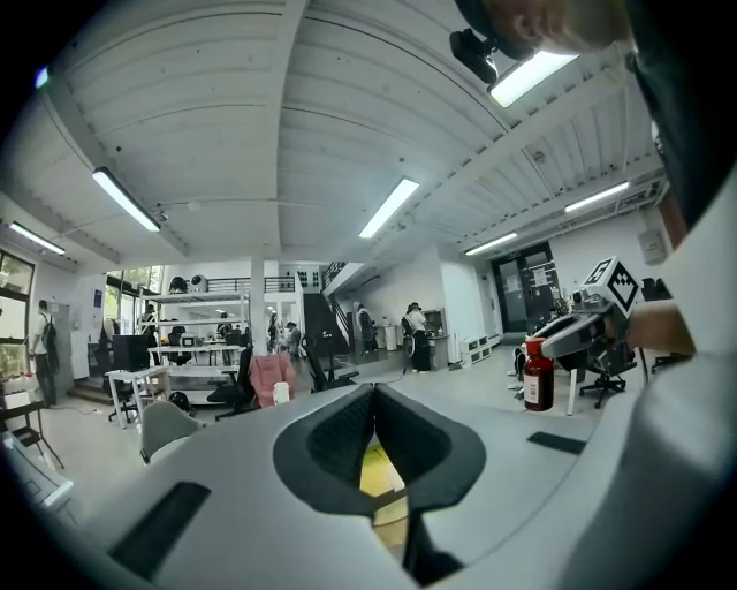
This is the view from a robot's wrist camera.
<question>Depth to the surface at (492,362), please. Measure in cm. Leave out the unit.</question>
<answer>310.7</answer>
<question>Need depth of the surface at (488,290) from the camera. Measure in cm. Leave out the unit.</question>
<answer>454.1</answer>
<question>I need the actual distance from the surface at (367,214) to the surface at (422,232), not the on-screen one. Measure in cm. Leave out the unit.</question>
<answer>128.9</answer>
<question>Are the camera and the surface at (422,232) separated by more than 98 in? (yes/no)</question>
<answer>Yes</answer>
